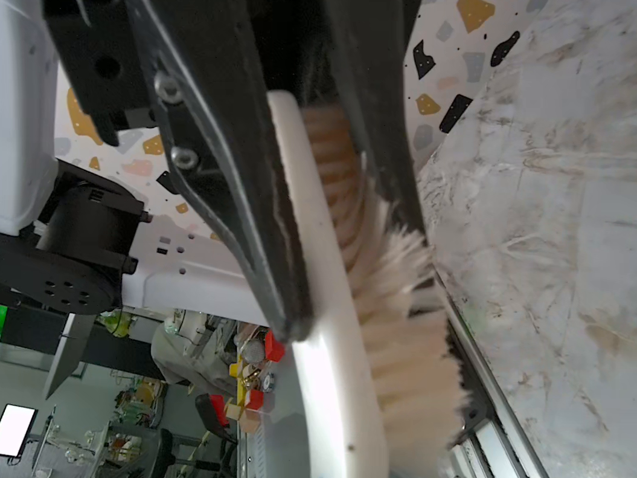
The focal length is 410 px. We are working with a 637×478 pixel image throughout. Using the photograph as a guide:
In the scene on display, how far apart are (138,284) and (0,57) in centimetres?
16.5

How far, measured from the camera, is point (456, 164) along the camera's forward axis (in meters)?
0.567

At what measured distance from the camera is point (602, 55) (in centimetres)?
43.2

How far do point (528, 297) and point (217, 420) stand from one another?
0.656m

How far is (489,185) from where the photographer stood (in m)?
0.499

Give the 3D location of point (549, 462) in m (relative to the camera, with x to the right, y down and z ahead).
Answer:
(0.191, 0.173, 0.319)

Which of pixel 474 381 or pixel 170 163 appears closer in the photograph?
pixel 170 163

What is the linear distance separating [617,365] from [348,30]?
13.43 inches

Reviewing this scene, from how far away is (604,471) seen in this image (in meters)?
0.285

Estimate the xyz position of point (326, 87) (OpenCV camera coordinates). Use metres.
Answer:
(0.002, -0.034, 0.104)

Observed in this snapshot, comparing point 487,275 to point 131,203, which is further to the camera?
point 487,275

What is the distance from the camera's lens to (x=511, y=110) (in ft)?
1.698

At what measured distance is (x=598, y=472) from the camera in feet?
0.943

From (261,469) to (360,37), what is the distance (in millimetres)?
782

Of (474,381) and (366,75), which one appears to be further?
(474,381)

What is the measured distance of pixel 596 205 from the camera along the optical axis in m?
0.373

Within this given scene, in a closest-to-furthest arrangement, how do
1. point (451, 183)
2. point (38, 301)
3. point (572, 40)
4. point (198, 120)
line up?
point (198, 120), point (38, 301), point (572, 40), point (451, 183)

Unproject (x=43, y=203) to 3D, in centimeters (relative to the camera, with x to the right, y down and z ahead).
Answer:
(-19.9, -2.2, 30.0)

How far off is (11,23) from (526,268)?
1.405 feet

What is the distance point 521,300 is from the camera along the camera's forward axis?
1.316 ft

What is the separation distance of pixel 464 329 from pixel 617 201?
18.2 centimetres

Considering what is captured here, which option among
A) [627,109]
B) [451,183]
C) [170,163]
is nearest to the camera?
[170,163]

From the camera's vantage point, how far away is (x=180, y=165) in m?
0.102
